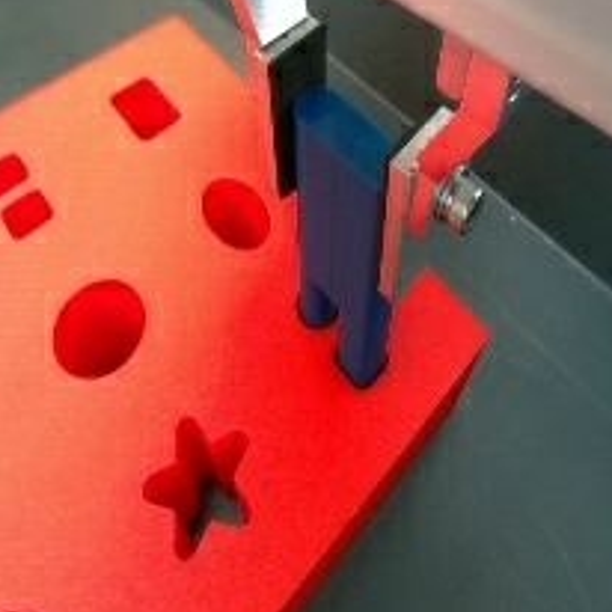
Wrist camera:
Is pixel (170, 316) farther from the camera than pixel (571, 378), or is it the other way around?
pixel (571, 378)
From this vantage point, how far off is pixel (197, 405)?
17.2 cm
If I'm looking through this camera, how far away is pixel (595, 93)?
6.2 cm
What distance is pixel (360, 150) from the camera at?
12.7 cm
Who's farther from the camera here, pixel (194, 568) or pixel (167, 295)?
pixel (167, 295)
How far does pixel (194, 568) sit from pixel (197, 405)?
4.3 cm
